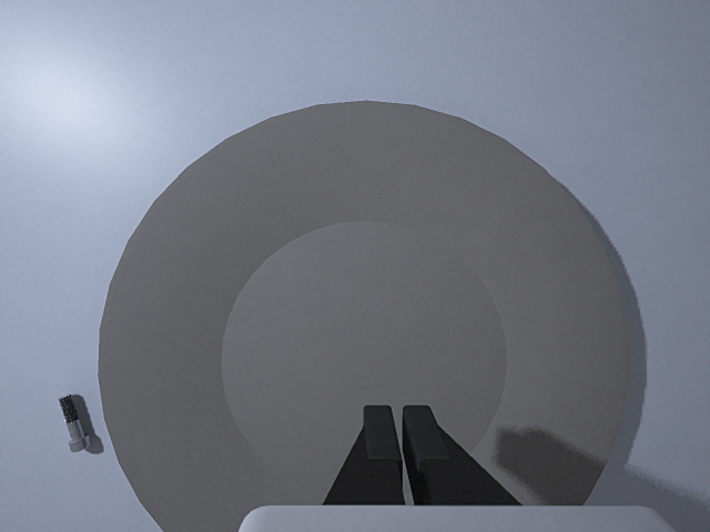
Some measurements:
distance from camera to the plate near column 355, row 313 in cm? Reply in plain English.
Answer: It's about 20.6 cm away.
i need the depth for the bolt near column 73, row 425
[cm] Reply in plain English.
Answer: Depth: 20.6 cm.
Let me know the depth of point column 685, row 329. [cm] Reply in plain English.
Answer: Roughly 21.3 cm.
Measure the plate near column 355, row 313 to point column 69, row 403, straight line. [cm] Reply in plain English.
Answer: Straight line: 15.4 cm.
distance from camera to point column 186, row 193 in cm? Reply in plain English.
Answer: About 18.7 cm from the camera.
